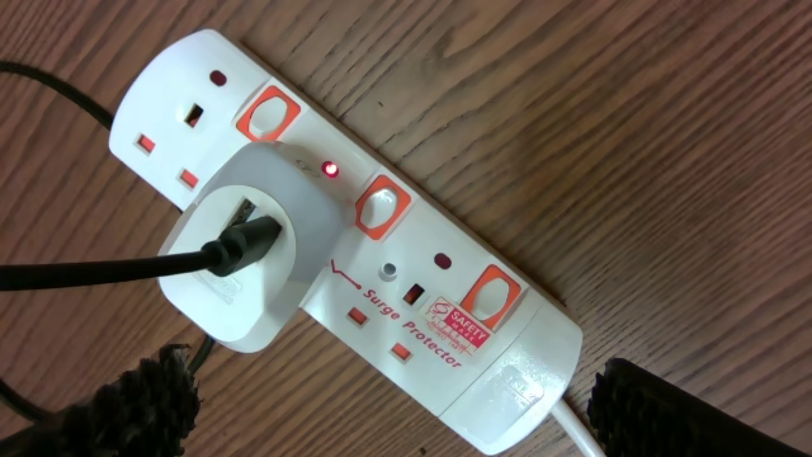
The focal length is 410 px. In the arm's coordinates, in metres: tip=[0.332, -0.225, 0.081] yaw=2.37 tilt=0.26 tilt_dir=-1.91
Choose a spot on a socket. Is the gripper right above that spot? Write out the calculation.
Socket: at (420, 292)
Where the gripper would land: (421, 288)
Gap right in the picture ≈ 0.000 m
Gap up in the picture ≈ -0.001 m
Picture right, in the arm's axes = (cos(yaw), sin(yaw)) = (cos(2.37), sin(2.37)) = (-0.717, 0.697)
Picture up, in the arm's axes = (-sin(yaw), cos(yaw)) = (-0.697, -0.717)
Move = gap right × picture right + gap up × picture up = 0.000 × (-0.717, 0.697) + (-0.001) × (-0.697, -0.717) = (0.001, 0.001) m
New position = tip + move = (0.332, -0.225) + (0.001, 0.001) = (0.333, -0.224) m
Length of the move = √(0.001² + 0.001²) = 0.001 m
Lined up (within 0.02 m)? 0.001 < 0.02, so yes
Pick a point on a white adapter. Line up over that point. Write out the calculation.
White adapter: at (260, 302)
Where the gripper would land: (421, 288)
Gap right in the picture ≈ -0.048 m
Gap up in the picture ≈ 0.003 m
Picture right, in the arm's axes = (cos(yaw), sin(yaw)) = (cos(2.37), sin(2.37)) = (-0.717, 0.697)
Picture up, in the arm's axes = (-sin(yaw), cos(yaw)) = (-0.697, -0.717)
Move = gap right × picture right + gap up × picture up = -0.048 × (-0.717, 0.697) + 0.003 × (-0.697, -0.717) = (0.032, -0.036) m
New position = tip + move = (0.332, -0.225) + (0.032, -0.036) = (0.364, -0.261) m
Length of the move = √(0.032² + (-0.036)²) = 0.048 m
Already lined up (within 0.02 m)? 0.048 ≥ 0.02, so no
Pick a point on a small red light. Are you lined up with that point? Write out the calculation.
Small red light: at (330, 168)
Where the gripper would land: (421, 288)
Gap right in the picture ≈ -0.035 m
Gap up in the picture ≈ 0.044 m
Picture right, in the arm's axes = (cos(yaw), sin(yaw)) = (cos(2.37), sin(2.37)) = (-0.717, 0.697)
Picture up, in the arm's axes = (-sin(yaw), cos(yaw)) = (-0.697, -0.717)
Move = gap right × picture right + gap up × picture up = -0.035 × (-0.717, 0.697) + 0.044 × (-0.697, -0.717) = (-0.006, -0.056) m
New position = tip + move = (0.332, -0.225) + (-0.006, -0.056) = (0.326, -0.281) m
Length of the move = √((-0.006)² + (-0.056)²) = 0.056 m
Lined up (within 0.02 m)? 0.056 ≥ 0.02, so no
